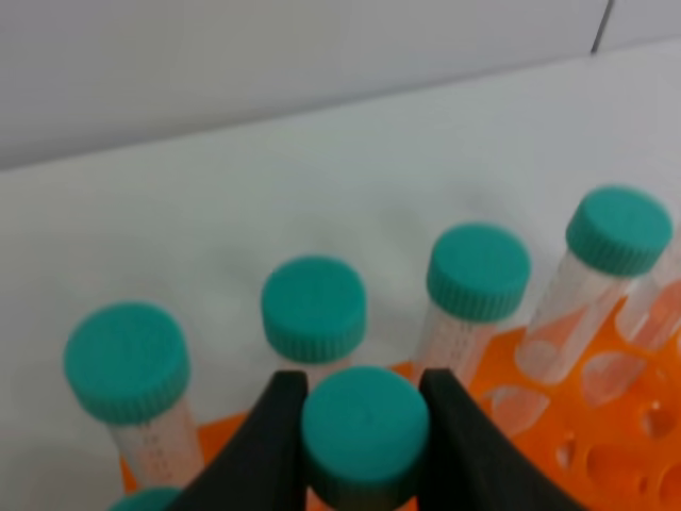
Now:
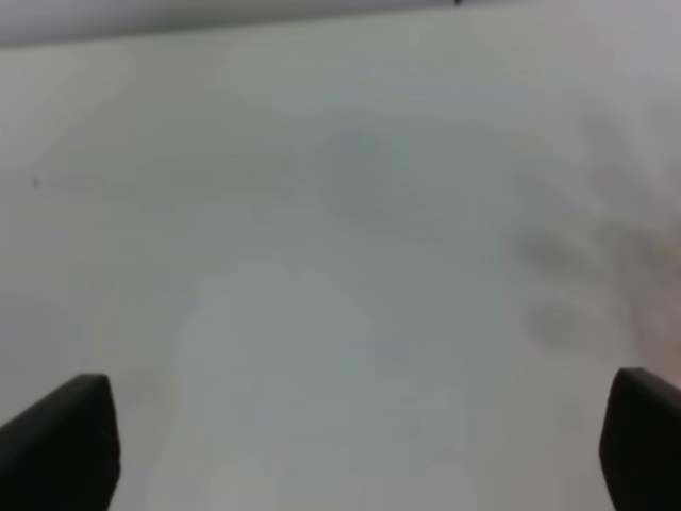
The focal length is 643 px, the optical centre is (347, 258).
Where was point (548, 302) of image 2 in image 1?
out of view
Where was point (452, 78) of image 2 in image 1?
out of view
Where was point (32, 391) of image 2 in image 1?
out of view
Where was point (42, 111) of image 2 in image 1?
out of view
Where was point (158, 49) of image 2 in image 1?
out of view
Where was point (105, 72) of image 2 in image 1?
out of view
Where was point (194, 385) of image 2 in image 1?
out of view
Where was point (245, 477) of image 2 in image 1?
out of view
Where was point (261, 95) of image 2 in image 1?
out of view
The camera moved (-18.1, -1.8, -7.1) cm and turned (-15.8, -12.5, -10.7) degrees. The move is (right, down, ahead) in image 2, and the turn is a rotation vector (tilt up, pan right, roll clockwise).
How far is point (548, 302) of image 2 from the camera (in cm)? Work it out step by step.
Same point in image 1: out of view, so can't triangulate
Estimated depth ≈ 26.0 cm
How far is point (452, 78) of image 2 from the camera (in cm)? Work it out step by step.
Same point in image 1: out of view, so can't triangulate
Estimated depth ≈ 29.9 cm
